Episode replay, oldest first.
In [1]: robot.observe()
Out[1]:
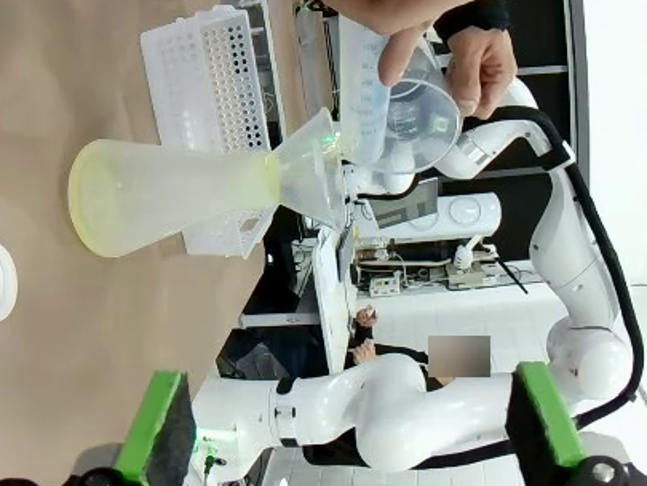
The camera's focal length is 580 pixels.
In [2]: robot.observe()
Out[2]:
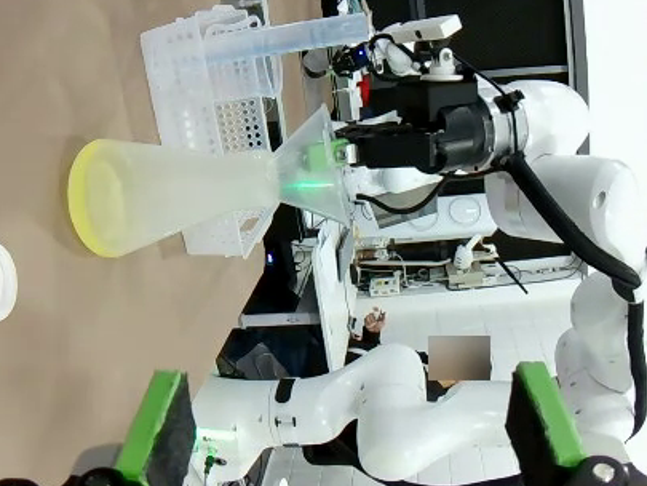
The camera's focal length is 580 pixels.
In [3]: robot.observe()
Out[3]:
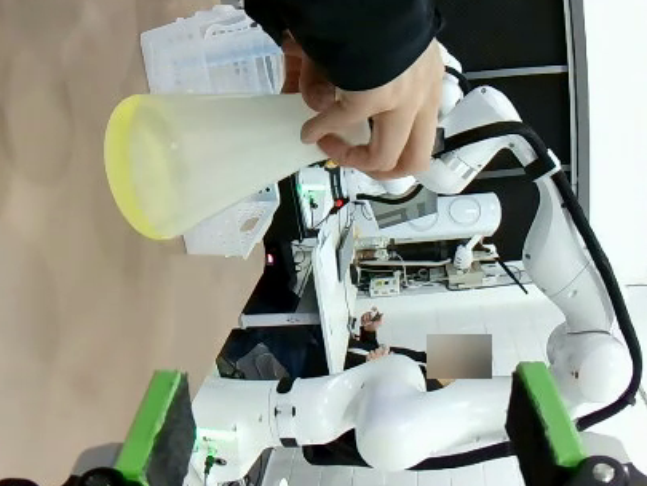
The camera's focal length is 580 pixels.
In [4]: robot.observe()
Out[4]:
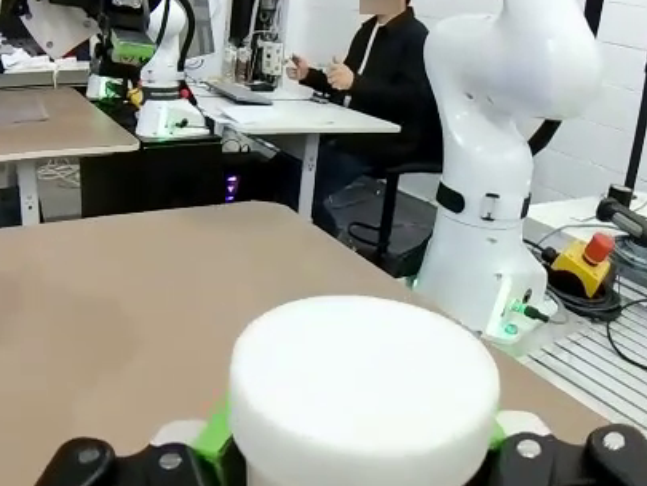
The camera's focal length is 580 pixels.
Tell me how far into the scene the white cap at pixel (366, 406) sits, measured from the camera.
Close to 3.7 inches.
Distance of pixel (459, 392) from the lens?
3.9 inches or so.
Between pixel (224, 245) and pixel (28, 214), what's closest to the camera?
Going with pixel (224, 245).
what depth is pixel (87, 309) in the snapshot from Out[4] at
Somewhere near 17.3 inches.
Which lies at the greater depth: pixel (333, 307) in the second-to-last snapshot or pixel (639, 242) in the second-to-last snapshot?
Pixel (639, 242) in the second-to-last snapshot is the more distant one.
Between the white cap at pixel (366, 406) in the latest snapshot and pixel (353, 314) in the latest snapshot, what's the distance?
I'd say 1.2 inches.
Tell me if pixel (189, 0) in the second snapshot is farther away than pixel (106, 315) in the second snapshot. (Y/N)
Y
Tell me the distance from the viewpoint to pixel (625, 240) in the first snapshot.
I'd estimate 179.3 inches.
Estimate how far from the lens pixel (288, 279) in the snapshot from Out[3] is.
Pixel (288, 279) in the snapshot from Out[3] sits about 111.9 inches away.
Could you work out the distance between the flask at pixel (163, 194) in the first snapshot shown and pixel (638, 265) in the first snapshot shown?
202.3 inches
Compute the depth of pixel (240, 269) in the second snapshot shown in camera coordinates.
About 34.4 inches from the camera.
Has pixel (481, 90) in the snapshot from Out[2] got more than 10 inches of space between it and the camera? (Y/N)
Y
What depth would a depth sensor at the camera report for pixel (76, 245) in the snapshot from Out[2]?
The depth is 17.9 inches.
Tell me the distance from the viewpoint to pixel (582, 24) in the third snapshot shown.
That's 151.5 inches.
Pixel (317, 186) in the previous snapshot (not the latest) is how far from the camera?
About 77.8 inches.
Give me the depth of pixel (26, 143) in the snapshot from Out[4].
Approximately 54.0 inches.
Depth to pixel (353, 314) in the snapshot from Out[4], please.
About 4.8 inches from the camera.
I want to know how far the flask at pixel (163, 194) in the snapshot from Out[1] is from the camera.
17.5 inches from the camera.
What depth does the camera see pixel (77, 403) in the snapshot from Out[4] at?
It's roughly 13.1 inches from the lens.
